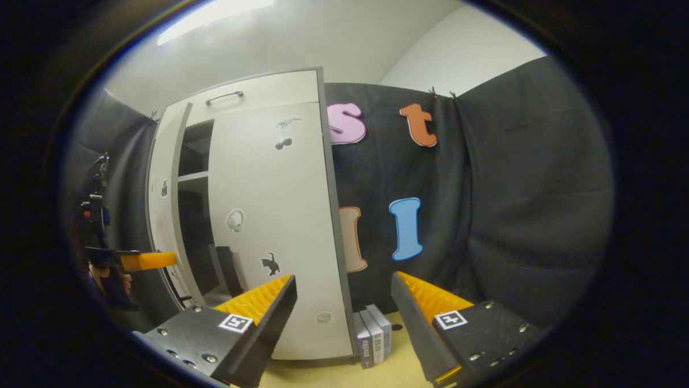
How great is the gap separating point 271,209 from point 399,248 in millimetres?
603

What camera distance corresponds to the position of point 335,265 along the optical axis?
0.345 metres

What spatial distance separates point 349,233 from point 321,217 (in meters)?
0.395

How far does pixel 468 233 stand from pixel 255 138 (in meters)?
0.984

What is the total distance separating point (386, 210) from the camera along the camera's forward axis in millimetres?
742

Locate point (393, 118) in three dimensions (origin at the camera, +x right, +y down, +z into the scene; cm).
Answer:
(23.8, -42.2, 81.0)

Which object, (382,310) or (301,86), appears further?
(382,310)

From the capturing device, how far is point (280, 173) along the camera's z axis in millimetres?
346

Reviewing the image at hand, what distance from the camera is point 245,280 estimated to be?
30.0 centimetres

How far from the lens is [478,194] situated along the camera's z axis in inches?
29.02

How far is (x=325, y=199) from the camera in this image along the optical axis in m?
0.359

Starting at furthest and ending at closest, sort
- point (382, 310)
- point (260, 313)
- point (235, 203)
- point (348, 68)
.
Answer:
point (348, 68)
point (382, 310)
point (235, 203)
point (260, 313)

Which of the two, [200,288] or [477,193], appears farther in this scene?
[477,193]

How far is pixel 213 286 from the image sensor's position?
487mm

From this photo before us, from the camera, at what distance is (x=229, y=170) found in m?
0.326

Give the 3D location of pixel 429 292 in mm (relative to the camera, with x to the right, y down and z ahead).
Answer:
(59, 76, 100)

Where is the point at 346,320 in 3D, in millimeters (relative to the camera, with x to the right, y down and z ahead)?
(6, 332, 332)

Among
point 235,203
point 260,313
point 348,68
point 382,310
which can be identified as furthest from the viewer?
point 348,68

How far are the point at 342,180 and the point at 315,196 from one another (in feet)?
1.299

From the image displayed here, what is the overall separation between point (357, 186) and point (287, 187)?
0.429 metres

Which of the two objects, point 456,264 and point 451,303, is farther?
point 456,264

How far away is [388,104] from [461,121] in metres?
0.466

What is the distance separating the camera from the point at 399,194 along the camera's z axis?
0.753 m
